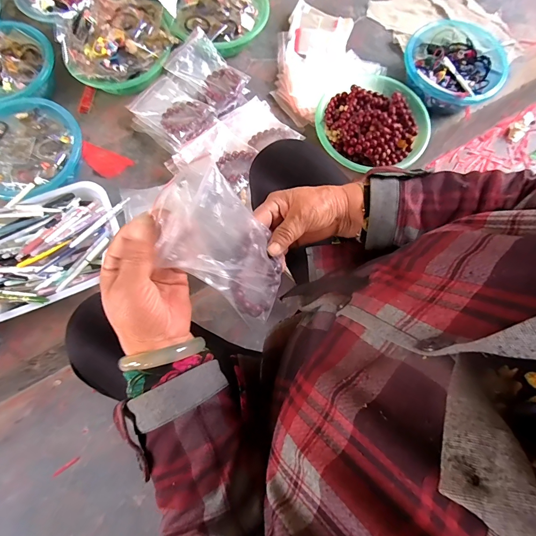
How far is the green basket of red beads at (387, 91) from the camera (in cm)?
69.9
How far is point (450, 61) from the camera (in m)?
0.72
